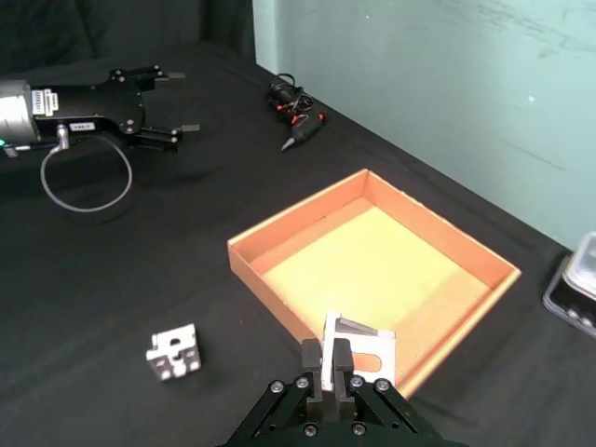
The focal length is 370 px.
Which would the camera see as farther away: point (257,78) or point (100,323)? Tell me briefly.
Answer: That would be point (257,78).
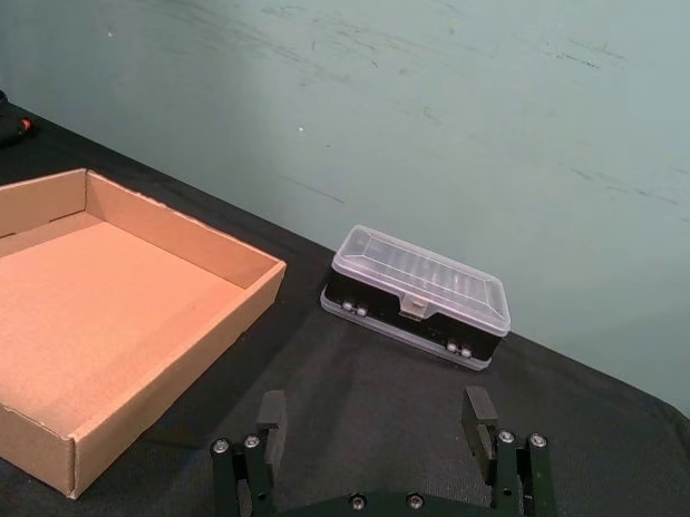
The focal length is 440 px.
Which would the camera see as farther away: point (621,471) or point (319,498)? Tell me briefly.
Answer: That would be point (621,471).
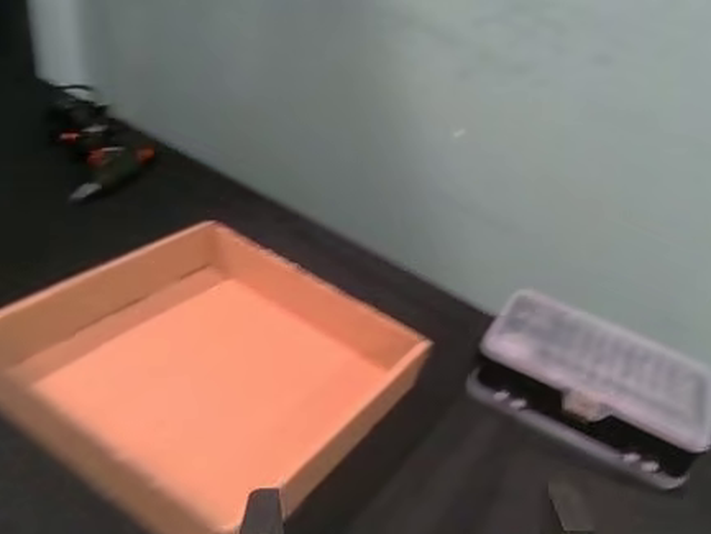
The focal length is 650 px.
Which would the camera see as farther away: point (637,250) or point (99,373)? Tell me briefly.
Answer: That would be point (637,250).
